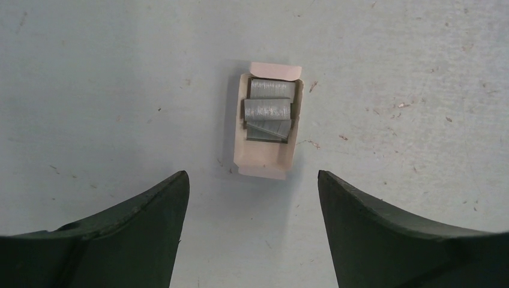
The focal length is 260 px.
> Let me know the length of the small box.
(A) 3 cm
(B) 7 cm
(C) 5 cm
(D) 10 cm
B
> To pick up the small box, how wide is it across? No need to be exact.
4 cm
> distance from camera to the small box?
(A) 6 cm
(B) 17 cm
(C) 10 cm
B
